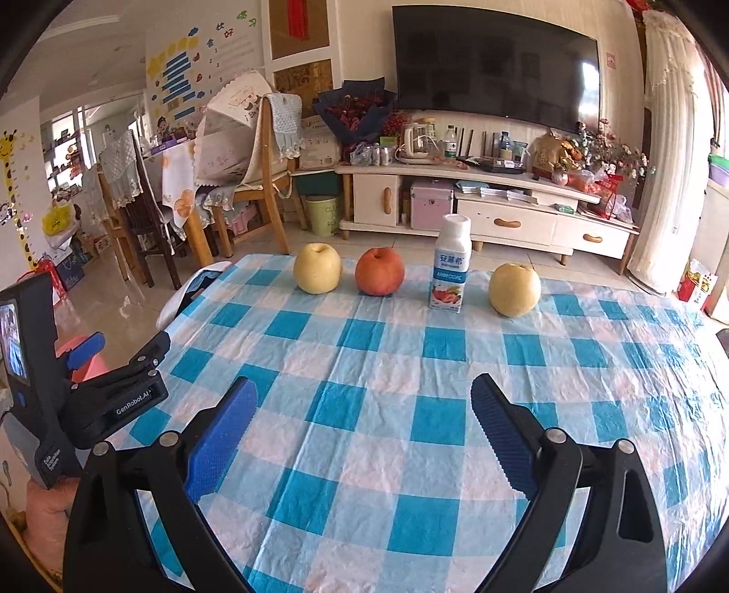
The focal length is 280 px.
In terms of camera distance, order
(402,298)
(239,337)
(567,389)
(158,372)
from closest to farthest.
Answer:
(158,372) < (567,389) < (239,337) < (402,298)

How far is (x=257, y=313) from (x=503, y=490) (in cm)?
41.0

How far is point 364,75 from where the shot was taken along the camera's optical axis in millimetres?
1252

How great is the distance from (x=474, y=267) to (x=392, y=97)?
1020 mm

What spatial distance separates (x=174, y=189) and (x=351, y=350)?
1338 mm

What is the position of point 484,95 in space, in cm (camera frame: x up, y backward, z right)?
(112.2, -112.2, 64.0)

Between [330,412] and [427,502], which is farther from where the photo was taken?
[330,412]

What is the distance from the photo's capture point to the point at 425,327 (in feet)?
1.243

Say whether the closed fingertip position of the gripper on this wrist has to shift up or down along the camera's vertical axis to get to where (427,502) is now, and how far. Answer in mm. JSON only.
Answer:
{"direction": "down", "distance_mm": 140}

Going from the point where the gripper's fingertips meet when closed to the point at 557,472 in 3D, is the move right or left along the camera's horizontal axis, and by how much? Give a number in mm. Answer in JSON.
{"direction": "right", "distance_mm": 51}

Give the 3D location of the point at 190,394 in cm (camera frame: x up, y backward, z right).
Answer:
(-11.8, -29.6, -22.6)

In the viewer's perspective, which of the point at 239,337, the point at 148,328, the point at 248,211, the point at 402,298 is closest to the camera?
the point at 239,337

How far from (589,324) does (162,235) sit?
67.03 inches

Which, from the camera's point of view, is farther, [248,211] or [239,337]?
[248,211]

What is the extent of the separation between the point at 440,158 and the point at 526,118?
23.45 inches

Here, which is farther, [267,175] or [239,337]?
[267,175]

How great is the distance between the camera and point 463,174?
1219 mm

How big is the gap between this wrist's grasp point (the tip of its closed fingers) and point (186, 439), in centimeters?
8.5

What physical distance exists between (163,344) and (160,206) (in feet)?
4.578

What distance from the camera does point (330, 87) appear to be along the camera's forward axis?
1335mm

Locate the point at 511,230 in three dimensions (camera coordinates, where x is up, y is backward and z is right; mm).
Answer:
(371, -1290, 757)

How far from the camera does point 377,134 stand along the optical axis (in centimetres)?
135.6

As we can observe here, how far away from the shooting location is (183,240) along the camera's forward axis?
1315mm

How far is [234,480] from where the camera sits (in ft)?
0.702

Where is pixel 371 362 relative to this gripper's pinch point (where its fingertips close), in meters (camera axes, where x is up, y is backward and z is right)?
(-0.037, -0.206, 0.005)

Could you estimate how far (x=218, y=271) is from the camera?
54.2cm

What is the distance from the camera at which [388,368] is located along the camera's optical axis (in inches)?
12.87
